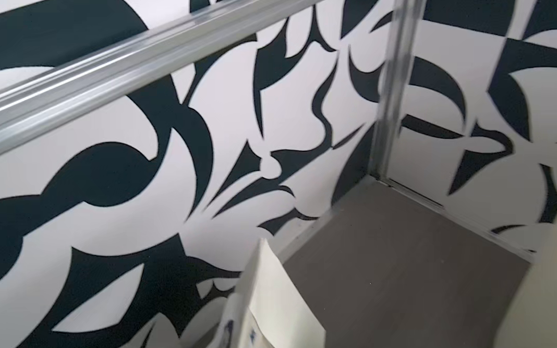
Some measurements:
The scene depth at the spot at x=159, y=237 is 16.8 in.
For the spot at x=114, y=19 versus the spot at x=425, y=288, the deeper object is the spot at x=425, y=288.
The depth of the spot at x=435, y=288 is 23.2 in.
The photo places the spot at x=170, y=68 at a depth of 12.4 in.
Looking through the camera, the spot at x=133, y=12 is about 11.6 in away.
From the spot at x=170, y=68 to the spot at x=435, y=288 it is 20.1 in.
